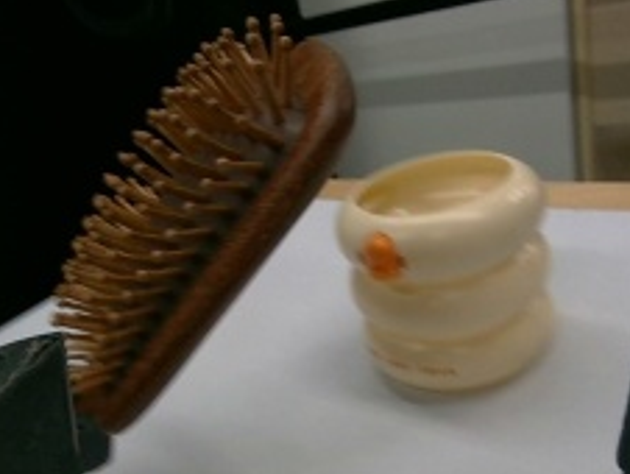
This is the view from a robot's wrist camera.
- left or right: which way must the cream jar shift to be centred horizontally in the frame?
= left
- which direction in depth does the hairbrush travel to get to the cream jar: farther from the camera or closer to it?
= farther
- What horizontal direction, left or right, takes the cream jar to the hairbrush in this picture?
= left
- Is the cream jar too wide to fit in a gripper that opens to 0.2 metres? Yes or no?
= no
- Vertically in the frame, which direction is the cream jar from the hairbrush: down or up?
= down
